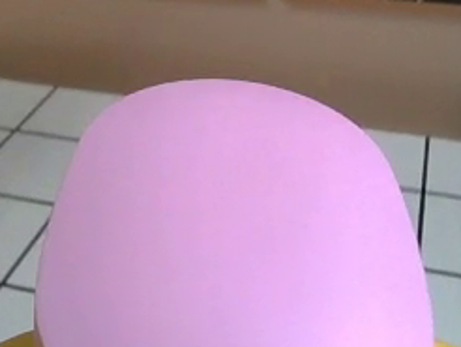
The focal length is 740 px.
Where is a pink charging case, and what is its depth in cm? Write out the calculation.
Location: (235, 316)
Endpoints: (36, 317), (430, 317)
Size in pixels = 430 − 36 = 394 px
Actual size ≈ 3.6 cm
Distance = focal length × actual size / size in pixels = 740 × 3.6 / 394 = 6.8 cm
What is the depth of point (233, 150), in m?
0.085
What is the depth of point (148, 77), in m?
0.858
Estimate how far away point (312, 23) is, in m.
0.773
